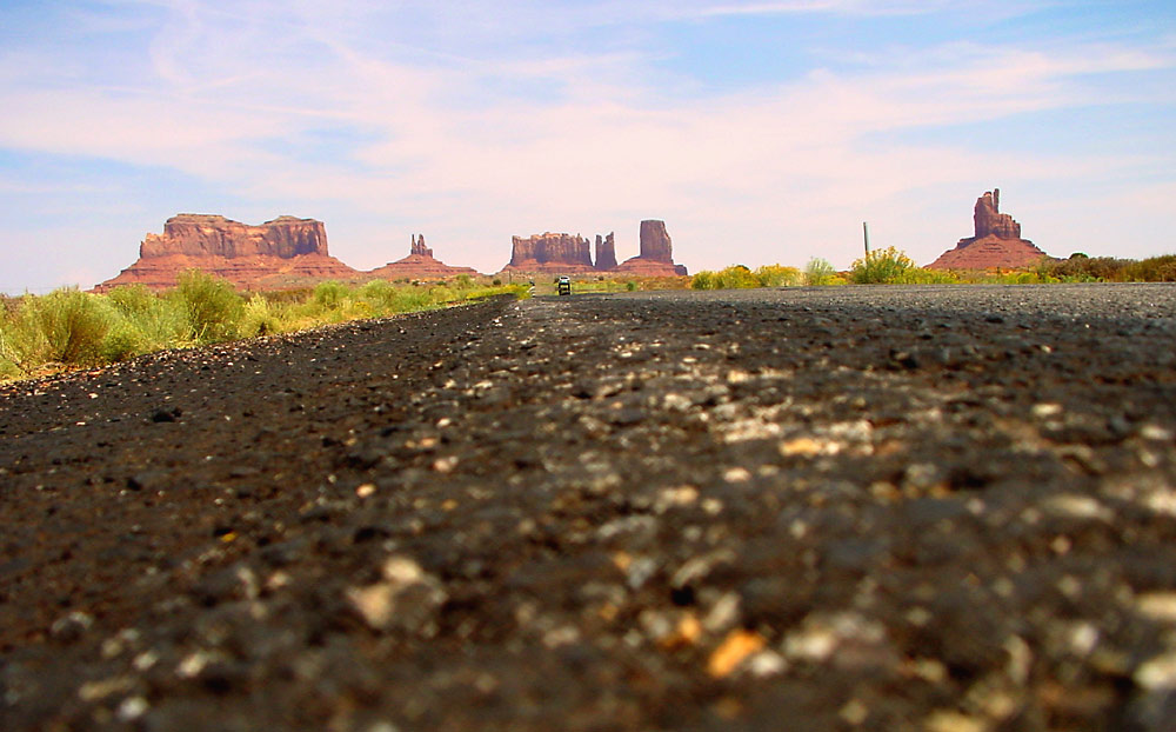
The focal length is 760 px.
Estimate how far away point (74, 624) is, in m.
1.90
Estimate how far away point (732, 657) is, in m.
1.10
